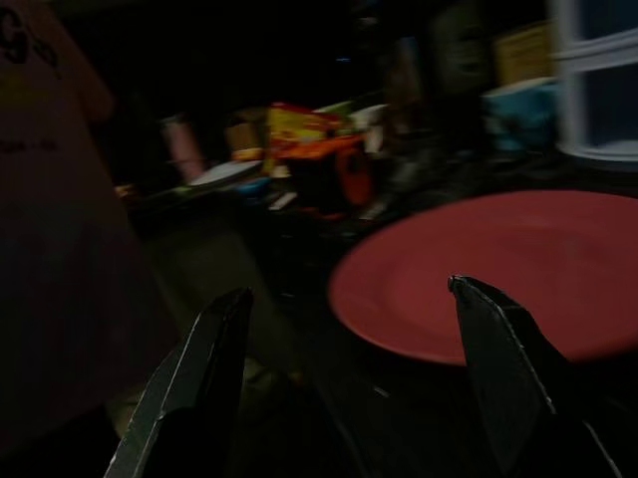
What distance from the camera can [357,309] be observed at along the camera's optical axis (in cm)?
26.7

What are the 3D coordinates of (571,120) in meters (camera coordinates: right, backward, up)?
(0.264, -0.420, 0.118)

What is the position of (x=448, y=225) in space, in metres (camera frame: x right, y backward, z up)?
(0.115, -0.361, 0.007)

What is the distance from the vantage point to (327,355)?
0.25m

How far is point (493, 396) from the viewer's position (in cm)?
8.2

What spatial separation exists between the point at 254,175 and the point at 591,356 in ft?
3.60

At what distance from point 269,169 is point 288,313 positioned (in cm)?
71.4

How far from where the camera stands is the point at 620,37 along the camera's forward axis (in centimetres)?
35.0

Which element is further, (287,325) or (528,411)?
(287,325)

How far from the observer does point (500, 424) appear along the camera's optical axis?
3.07 inches

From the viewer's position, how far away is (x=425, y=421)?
0.594 feet

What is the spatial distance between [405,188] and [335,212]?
0.314 ft

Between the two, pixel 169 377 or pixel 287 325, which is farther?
pixel 287 325

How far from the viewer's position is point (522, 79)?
23.35 inches

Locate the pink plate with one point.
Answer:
(498, 274)

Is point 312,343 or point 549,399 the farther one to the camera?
point 312,343

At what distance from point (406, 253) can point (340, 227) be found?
0.14 meters

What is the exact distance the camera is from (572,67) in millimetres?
395
